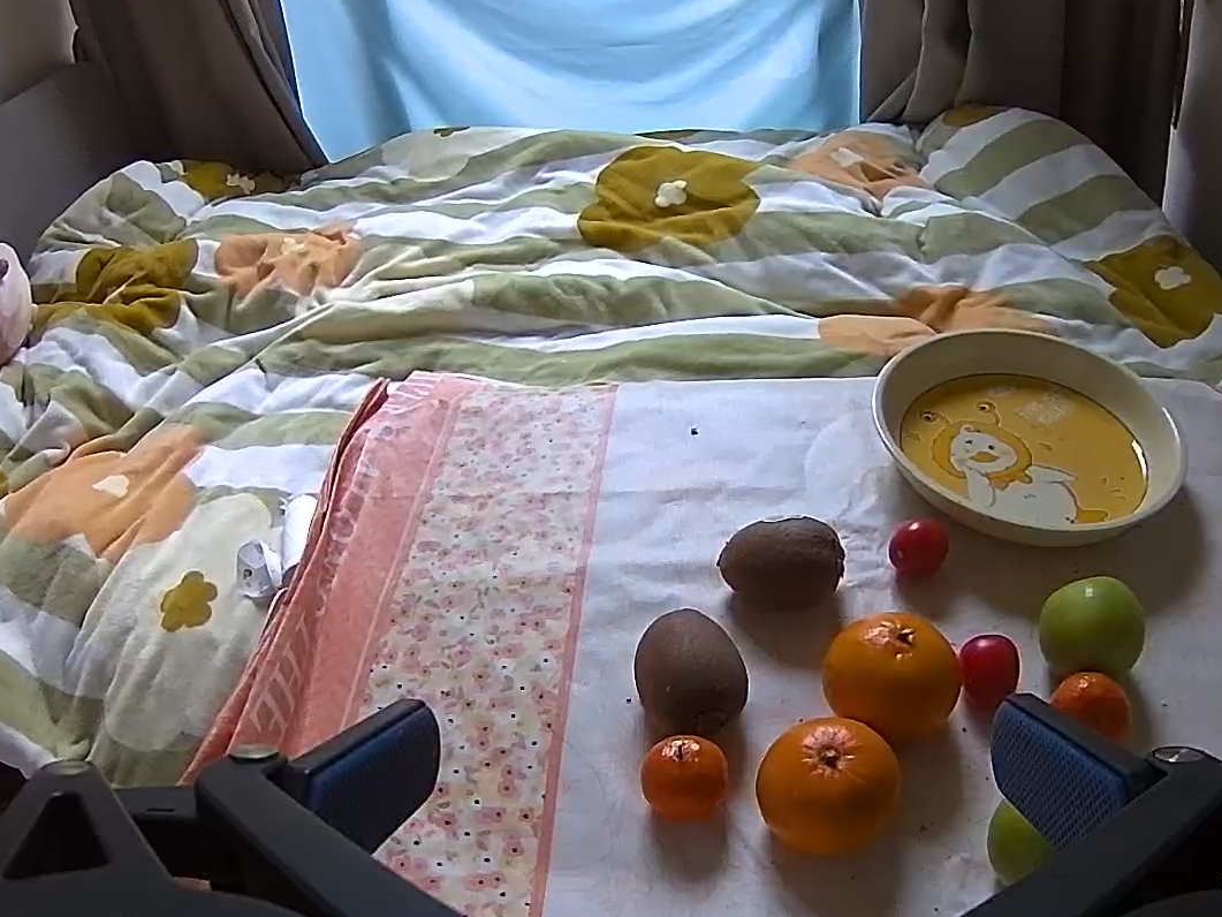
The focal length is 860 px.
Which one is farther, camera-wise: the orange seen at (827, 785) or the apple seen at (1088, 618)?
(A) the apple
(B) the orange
(A)
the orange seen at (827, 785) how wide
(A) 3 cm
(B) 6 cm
(B)
